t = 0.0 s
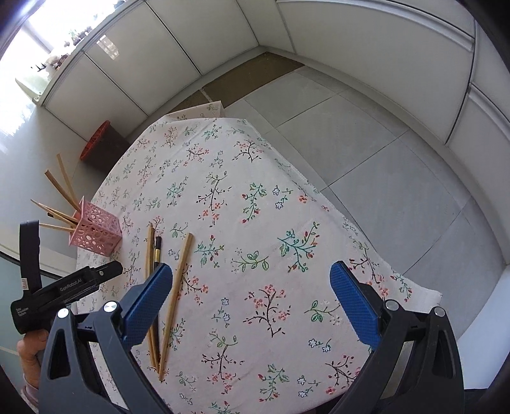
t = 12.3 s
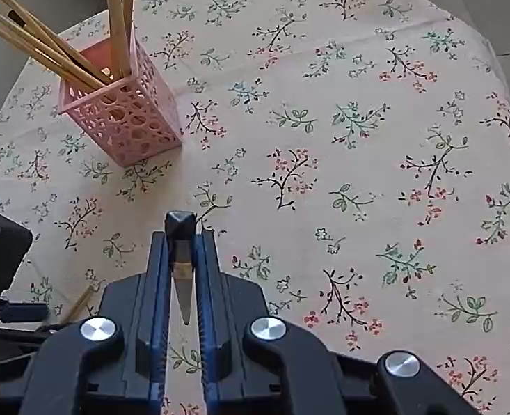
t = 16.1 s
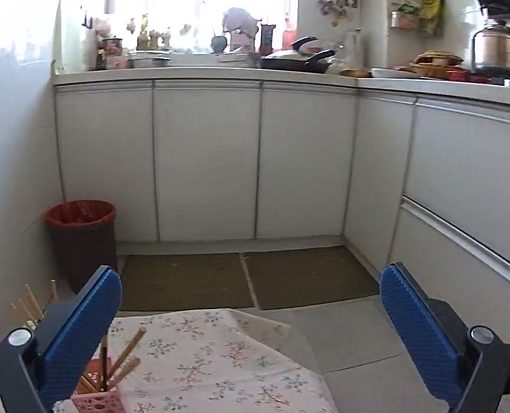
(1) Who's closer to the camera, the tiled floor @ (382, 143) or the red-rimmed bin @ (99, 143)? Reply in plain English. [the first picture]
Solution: The tiled floor is closer to the camera.
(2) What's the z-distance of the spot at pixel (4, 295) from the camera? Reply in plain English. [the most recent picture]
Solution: Depth: 26.7 inches.
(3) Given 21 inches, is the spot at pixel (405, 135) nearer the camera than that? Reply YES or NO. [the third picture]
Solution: NO
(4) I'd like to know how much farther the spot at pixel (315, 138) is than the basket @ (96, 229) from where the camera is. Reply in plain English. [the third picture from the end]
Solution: Around 11.1 inches deeper.
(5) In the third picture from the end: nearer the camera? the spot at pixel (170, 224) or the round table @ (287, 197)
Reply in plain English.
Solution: The round table @ (287, 197) sits closer.
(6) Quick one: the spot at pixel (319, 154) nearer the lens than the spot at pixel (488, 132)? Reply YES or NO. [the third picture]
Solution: NO
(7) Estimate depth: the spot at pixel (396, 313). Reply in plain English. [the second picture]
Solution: About 11.2 inches from the camera.
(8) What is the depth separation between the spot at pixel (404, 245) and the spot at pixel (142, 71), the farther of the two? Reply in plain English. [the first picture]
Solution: Looks like 15.0 inches.
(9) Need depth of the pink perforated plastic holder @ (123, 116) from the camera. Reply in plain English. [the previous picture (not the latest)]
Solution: 13.7 inches from the camera.
